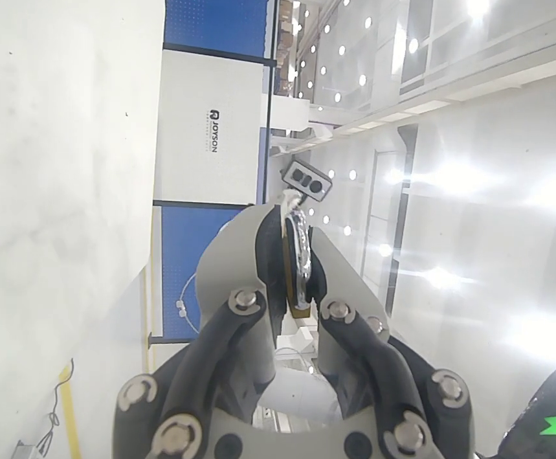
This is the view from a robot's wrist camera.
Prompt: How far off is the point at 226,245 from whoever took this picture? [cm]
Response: 11.3 cm.

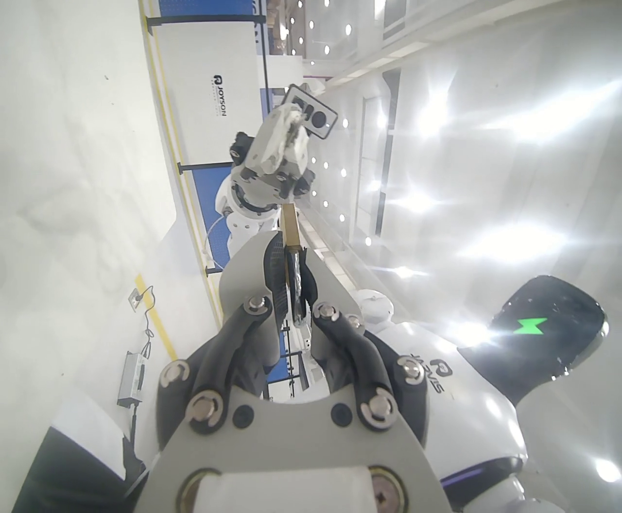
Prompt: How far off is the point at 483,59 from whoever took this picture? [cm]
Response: 324.8 cm.

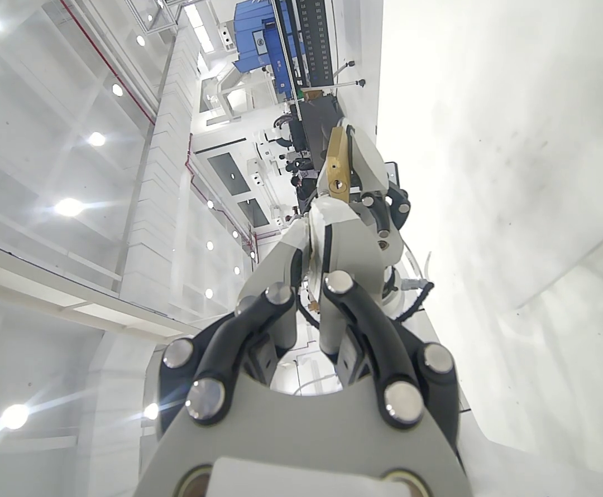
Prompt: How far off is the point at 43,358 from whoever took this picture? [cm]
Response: 251.5 cm.

